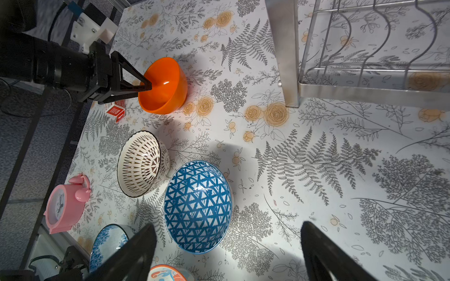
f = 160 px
Q1. Where does the blue triangle bowl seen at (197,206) sit, left or right, with respect to the gripper? Reply in plain English.
A1. Pretty sure it's left.

Q2. What depth would a depth sensor at the camera report for the blue triangle bowl? Round it. Reply in plain English.
A2. Approximately 27 centimetres.

